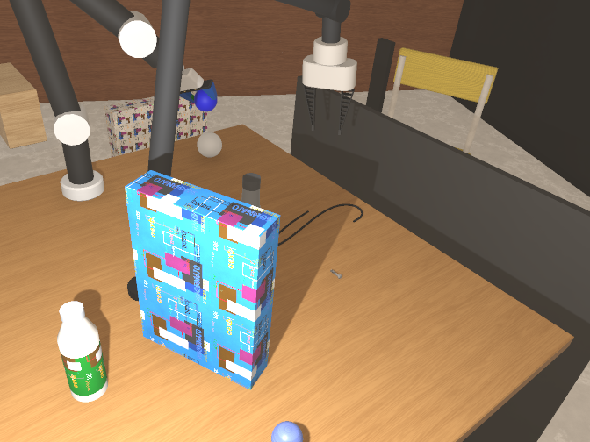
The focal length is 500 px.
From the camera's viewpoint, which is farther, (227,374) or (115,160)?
(115,160)

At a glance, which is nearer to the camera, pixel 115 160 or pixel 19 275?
pixel 19 275

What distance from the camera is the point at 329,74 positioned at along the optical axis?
44.28 inches

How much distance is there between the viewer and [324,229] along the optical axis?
3.659 ft

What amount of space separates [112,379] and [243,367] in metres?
0.202

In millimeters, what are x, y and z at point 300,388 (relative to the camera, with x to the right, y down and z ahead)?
(8, 256, 767)

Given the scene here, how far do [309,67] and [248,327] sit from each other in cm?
67.2

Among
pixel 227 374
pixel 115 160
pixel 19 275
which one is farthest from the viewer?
pixel 115 160

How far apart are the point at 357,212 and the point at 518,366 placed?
0.476 meters

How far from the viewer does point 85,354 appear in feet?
2.160

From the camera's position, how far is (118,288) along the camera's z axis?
0.905 meters

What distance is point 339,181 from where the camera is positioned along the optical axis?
1598mm

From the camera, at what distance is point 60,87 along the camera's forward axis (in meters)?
0.981

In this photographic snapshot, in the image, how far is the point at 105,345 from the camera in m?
0.797

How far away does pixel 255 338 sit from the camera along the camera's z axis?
27.38 inches

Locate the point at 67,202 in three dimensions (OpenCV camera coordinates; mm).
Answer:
(-517, -43, 1112)

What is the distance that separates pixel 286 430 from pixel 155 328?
0.267 m

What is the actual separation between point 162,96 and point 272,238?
0.327 meters

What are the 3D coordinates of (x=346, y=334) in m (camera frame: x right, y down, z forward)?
(0.087, 0.195, 0.867)

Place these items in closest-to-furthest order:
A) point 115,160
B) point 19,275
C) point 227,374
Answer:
point 227,374, point 19,275, point 115,160

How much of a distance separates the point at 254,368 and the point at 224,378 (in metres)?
0.063

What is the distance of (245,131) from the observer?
4.892 feet
